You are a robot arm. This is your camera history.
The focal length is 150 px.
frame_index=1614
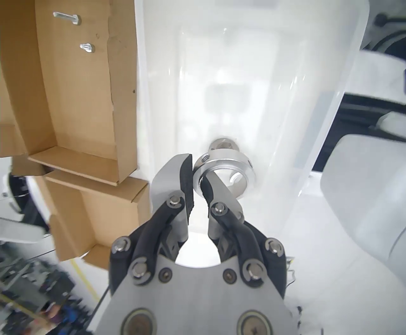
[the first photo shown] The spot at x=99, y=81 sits ten inches from the camera.
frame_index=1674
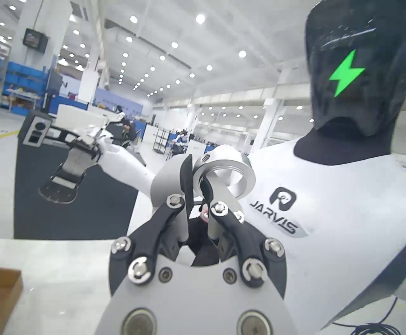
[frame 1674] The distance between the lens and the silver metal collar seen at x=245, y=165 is four inches.
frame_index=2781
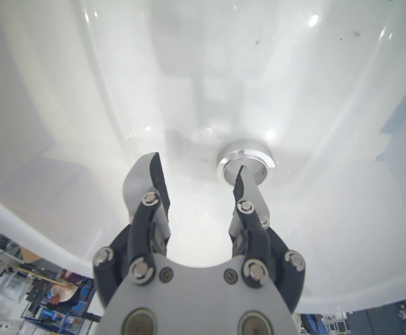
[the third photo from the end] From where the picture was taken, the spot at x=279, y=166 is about eleven inches away.
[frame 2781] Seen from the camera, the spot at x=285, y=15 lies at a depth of three inches.
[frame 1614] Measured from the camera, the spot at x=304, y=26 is seven inches away.
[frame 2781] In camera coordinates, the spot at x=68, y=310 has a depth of one hundred twenty-four inches.
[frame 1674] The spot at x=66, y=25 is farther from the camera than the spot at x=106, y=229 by one hundred eighteen inches.
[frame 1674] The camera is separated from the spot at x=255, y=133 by two hundred forty-seven inches.
